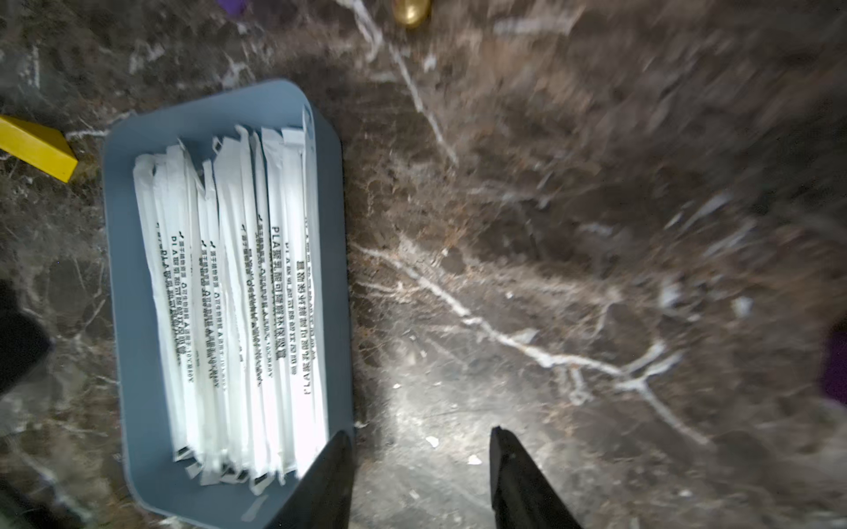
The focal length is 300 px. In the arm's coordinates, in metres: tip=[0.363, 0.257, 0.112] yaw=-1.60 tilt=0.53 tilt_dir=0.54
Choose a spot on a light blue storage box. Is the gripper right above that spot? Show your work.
Light blue storage box: at (269, 105)
Where the gripper would land: (467, 353)
Gap right in the image ≈ -0.123 m
Gap up in the image ≈ 0.147 m
Image right, in the arm's axes = (cos(yaw), sin(yaw)) = (cos(-1.60), sin(-1.60)) = (-0.029, -1.000)
Image up, in the arm's axes = (-sin(yaw), cos(yaw)) = (1.000, -0.029)
Move = gap right · image right + gap up · image up = -0.123 · (-0.029, -1.000) + 0.147 · (1.000, -0.029) = (0.151, 0.119) m
Goal = tip + move = (0.363, 0.257) + (0.151, 0.119) = (0.514, 0.376) m
Distance to move = √(0.151² + 0.119²) = 0.192 m
Lined up (within 0.02 m)? 0.192 ≥ 0.02, so no
